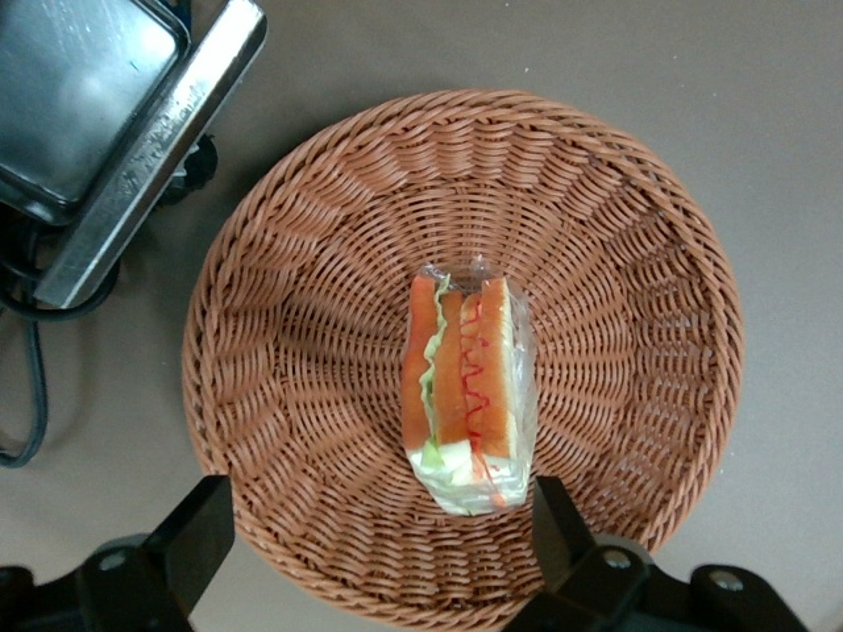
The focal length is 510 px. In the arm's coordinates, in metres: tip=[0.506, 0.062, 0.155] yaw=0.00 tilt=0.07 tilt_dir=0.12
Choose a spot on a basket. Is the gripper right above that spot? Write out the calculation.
Basket: at (514, 178)
Spot straight below the gripper: (386, 375)
Gap right in the picture ~ 0.073 m
Gap up in the picture ~ 0.112 m
Picture right, in the arm's axes = (cos(yaw), sin(yaw)) = (cos(0.00), sin(0.00)) = (1.000, 0.000)
Picture up, in the arm's axes = (-sin(yaw), cos(yaw)) = (0.000, 1.000)
Move = gap right * picture right + gap up * picture up = 0.073 * (1.000, 0.000) + 0.112 * (0.000, 1.000) = (0.073, 0.112) m
Target = tip + move = (0.506, 0.062) + (0.073, 0.112) = (0.579, 0.174) m
Length of the move = sqrt(0.073**2 + 0.112**2) = 0.134 m
Lined up (within 0.02 m)? 0.134 >= 0.02, so no
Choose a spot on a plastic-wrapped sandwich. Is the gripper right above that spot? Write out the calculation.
Plastic-wrapped sandwich: at (469, 398)
Spot straight below the gripper: (386, 375)
Gap right in the picture ~ 0.033 m
Gap up in the picture ~ 0.016 m (measured parallel to the ground, though from here the point appears below the landing spot)
Picture right, in the arm's axes = (cos(yaw), sin(yaw)) = (cos(0.00), sin(0.00)) = (1.000, 0.000)
Picture up, in the arm's axes = (-sin(yaw), cos(yaw)) = (0.000, 1.000)
Move = gap right * picture right + gap up * picture up = 0.033 * (1.000, 0.000) + 0.016 * (0.000, 1.000) = (0.033, 0.016) m
Target = tip + move = (0.506, 0.062) + (0.033, 0.016) = (0.539, 0.078) m
Length of the move = sqrt(0.033**2 + 0.016**2) = 0.037 m
Lined up (within 0.02 m)? 0.037 >= 0.02, so no
